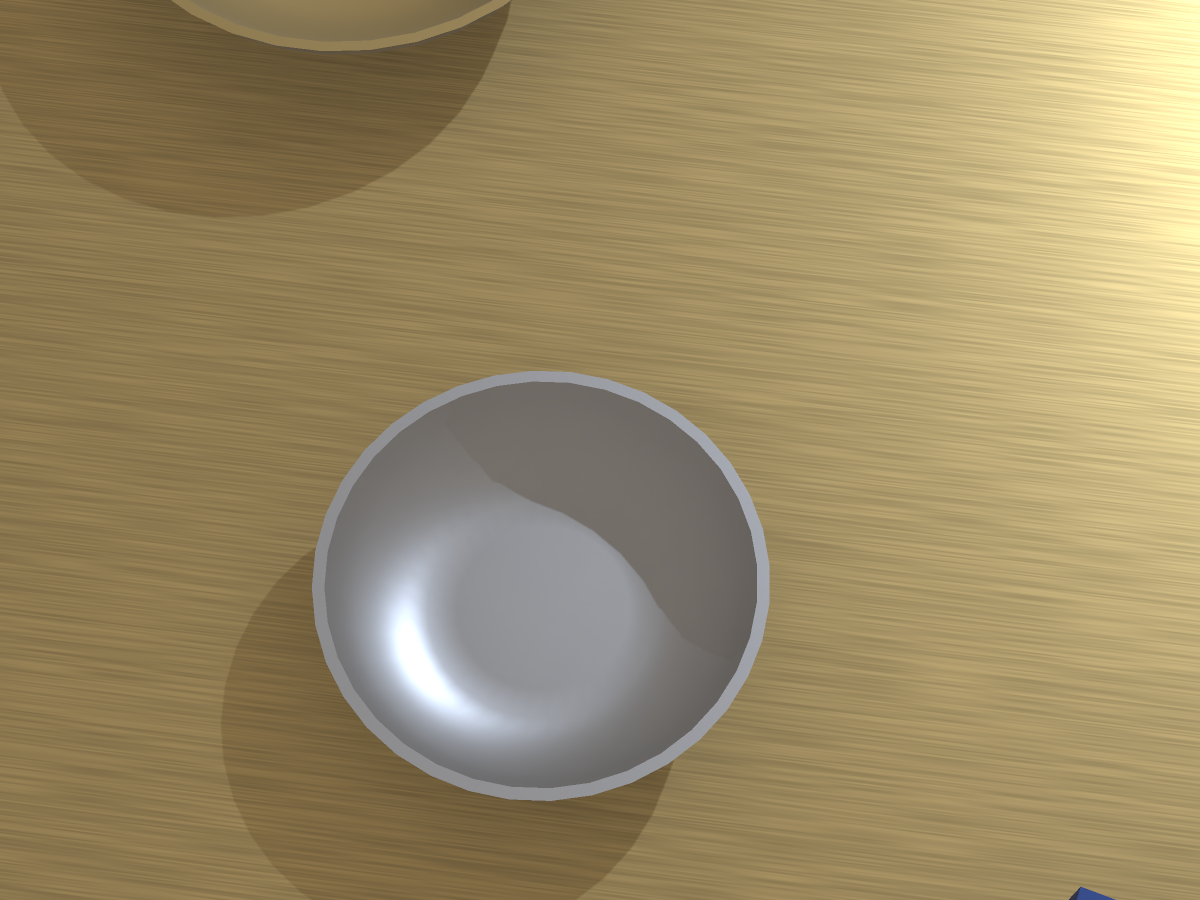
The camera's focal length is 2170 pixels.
(1) Is the point at (469, 446) in excess of 70 cm from the lens? Yes or no?
Solution: no
(2) depth of the bowl at (541, 585)
In cm, please.
Solution: 54.3 cm
(3) Under 30 cm from the camera, the point at (577, 405)? Yes or no?
Solution: no
